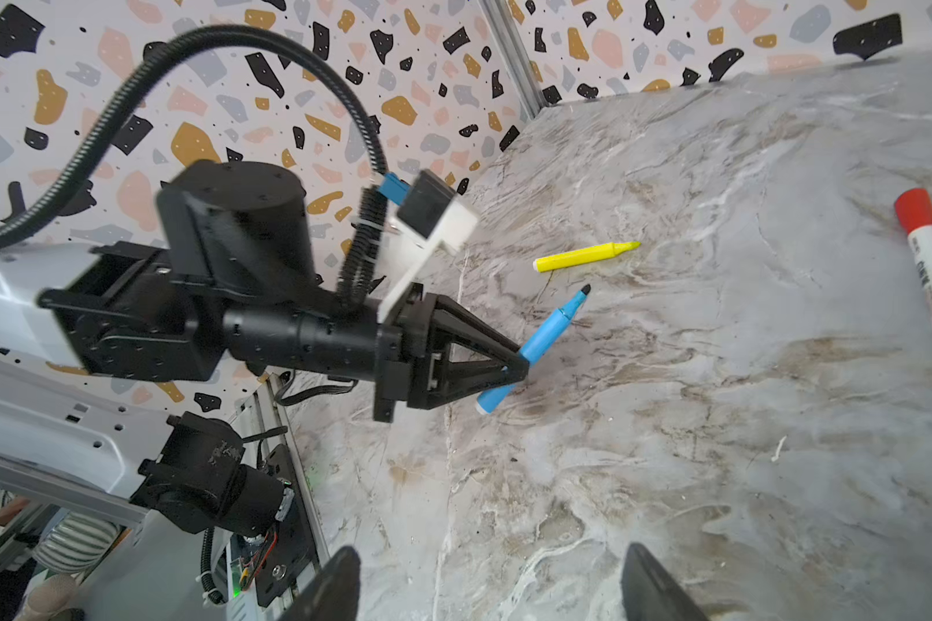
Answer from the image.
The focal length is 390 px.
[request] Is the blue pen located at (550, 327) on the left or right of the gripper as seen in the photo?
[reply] right
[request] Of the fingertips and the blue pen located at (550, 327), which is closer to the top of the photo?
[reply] the blue pen located at (550, 327)
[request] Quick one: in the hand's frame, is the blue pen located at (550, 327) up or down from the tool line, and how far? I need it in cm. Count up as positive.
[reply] -3.0
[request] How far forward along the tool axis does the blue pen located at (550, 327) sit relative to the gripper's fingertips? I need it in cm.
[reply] 19.5
